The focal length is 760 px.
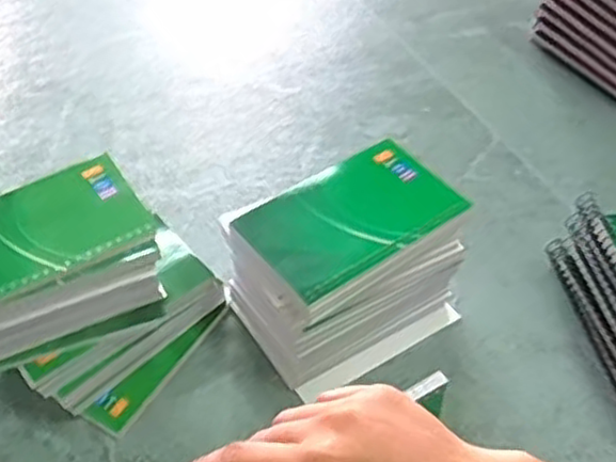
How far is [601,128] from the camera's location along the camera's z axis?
2.210 feet

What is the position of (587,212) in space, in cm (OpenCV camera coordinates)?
(19.0, -1.2, 52.3)

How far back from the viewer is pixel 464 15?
2.622ft

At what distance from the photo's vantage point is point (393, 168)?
0.500 meters

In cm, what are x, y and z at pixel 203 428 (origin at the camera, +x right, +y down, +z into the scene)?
(-6.6, 12.6, 47.8)

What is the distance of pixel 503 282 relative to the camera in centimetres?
55.8

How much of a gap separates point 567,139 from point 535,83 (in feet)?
0.290

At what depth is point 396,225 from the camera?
0.465 meters

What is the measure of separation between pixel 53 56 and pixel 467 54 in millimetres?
405

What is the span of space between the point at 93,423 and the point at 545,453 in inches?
11.24

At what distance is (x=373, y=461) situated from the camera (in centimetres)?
28.8

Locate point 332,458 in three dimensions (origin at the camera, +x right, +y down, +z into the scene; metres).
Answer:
(0.009, 0.086, 0.287)

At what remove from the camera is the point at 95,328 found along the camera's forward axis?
458 mm

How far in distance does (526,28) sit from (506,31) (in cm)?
2.0

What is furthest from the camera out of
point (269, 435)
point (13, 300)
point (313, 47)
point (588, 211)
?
point (313, 47)

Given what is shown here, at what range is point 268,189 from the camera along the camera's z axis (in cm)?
62.9

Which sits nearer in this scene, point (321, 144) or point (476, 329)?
point (476, 329)

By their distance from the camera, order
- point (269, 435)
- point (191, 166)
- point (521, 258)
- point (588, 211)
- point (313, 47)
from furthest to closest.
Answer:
point (313, 47) > point (191, 166) > point (521, 258) > point (588, 211) > point (269, 435)

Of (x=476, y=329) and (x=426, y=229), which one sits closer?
(x=426, y=229)

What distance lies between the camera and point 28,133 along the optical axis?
0.670 m

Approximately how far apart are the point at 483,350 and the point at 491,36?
37.4 cm

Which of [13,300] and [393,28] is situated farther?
[393,28]

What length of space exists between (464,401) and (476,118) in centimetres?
28.3
